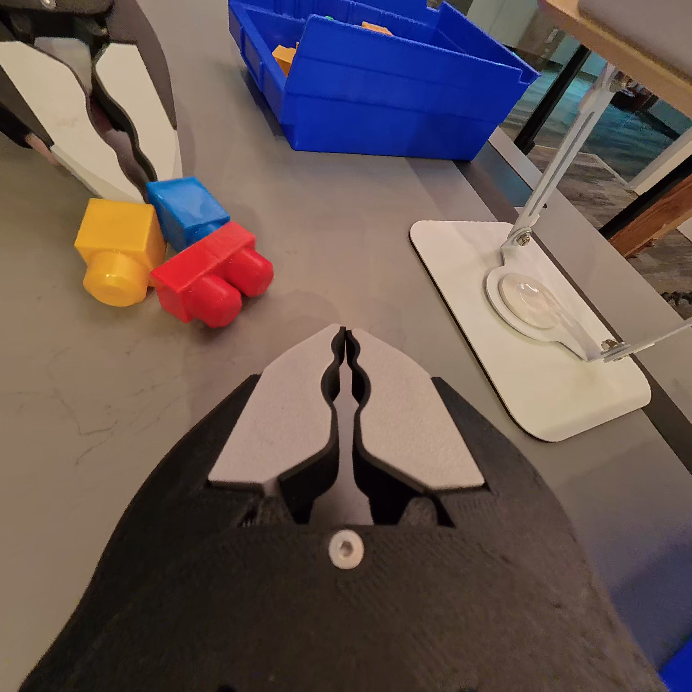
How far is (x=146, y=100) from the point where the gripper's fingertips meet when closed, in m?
0.18

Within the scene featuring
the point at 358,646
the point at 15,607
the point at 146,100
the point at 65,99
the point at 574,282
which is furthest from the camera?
the point at 574,282

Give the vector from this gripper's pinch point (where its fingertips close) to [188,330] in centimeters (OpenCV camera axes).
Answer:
(-9.6, -0.2, 3.0)

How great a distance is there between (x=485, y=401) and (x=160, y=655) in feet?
0.69

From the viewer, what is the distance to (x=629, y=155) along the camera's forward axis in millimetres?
3556

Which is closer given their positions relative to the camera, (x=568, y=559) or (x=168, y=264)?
(x=568, y=559)

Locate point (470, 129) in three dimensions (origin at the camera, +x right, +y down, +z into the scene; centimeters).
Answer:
(15.4, -26.7, 35.9)

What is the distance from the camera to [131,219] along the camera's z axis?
6.43 inches

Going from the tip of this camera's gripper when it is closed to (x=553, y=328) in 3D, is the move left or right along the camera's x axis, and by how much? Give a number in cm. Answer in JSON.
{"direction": "right", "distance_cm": 18.2}

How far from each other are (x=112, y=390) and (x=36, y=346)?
0.147 ft

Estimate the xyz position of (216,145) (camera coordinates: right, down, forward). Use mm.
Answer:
(-122, -189, 274)

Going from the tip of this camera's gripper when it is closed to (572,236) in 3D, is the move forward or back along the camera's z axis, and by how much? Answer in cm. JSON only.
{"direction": "forward", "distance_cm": 23.3}

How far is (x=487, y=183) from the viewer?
0.39 metres

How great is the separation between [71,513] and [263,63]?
0.37 m

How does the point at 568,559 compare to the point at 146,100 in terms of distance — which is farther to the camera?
the point at 146,100

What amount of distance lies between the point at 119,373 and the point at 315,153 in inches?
11.31

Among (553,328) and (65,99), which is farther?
(553,328)

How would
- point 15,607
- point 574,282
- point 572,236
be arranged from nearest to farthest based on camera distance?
point 15,607 → point 574,282 → point 572,236

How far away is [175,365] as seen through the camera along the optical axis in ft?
0.53

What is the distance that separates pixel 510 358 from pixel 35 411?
292mm

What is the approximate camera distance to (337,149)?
319mm

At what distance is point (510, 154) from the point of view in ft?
1.52

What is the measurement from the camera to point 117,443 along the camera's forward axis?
0.450 feet

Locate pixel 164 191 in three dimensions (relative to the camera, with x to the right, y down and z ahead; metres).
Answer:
(-0.108, -0.093, 0.174)

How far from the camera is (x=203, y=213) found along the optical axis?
0.18 meters

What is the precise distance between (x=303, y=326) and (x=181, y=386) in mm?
81

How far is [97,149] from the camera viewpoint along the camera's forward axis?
0.524 feet
